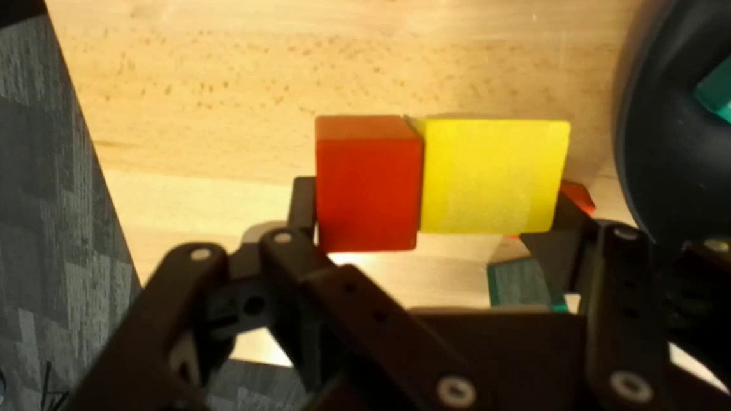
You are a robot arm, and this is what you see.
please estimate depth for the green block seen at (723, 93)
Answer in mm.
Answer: About 190 mm.
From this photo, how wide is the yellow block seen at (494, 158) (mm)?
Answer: About 39 mm.
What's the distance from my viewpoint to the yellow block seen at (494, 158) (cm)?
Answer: About 13 cm.
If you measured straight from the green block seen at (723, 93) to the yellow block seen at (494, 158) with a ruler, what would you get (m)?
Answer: About 0.13 m.
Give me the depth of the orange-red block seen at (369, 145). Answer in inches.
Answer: About 5 in.
